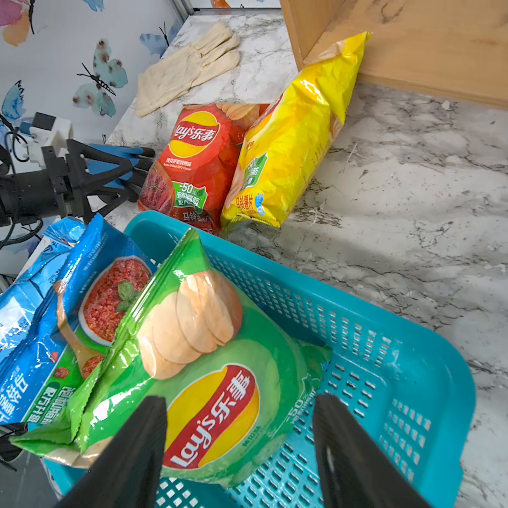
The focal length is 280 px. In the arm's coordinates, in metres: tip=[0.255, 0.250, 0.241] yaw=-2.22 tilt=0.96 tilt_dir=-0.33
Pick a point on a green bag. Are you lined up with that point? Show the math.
Green bag: at (200, 350)
Where the gripper would land if it went straight down: (325, 400)
Offset right in the picture ≈ -0.047 m
Offset up in the picture ≈ 0.027 m
Picture right, in the arm's axes = (cos(yaw), sin(yaw)) = (cos(-2.22), sin(-2.22)) = (-0.605, -0.797)
Picture up, in the arm's axes = (-sin(yaw), cos(yaw)) = (0.797, -0.605)
Move = offset right · picture right + offset up · picture up = -0.047 · (-0.605, -0.797) + 0.027 · (0.797, -0.605) = (0.050, 0.021) m
Goal = tip + move = (0.255, 0.250) + (0.050, 0.021) = (0.305, 0.271) m
Distance to move = √(0.050² + 0.021²) = 0.054 m
Lined up (within 0.02 m)? 0.054 ≥ 0.02, so no
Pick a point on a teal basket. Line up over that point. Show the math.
Teal basket: at (397, 373)
Where the gripper would land if it went straight down: (325, 400)
Offset right in the picture ≈ 0.067 m
Offset up in the picture ≈ 0.021 m
Picture right, in the arm's axes = (cos(yaw), sin(yaw)) = (cos(-2.22), sin(-2.22)) = (-0.605, -0.797)
Picture up, in the arm's axes = (-sin(yaw), cos(yaw)) = (0.797, -0.605)
Move = offset right · picture right + offset up · picture up = 0.067 · (-0.605, -0.797) + 0.021 · (0.797, -0.605) = (-0.024, -0.066) m
Goal = tip + move = (0.255, 0.250) + (-0.024, -0.066) = (0.231, 0.184) m
Distance to move = √((-0.024)² + (-0.066)²) = 0.070 m
Lined up to begin with (within 0.02 m)? 0.070 ≥ 0.02, so no
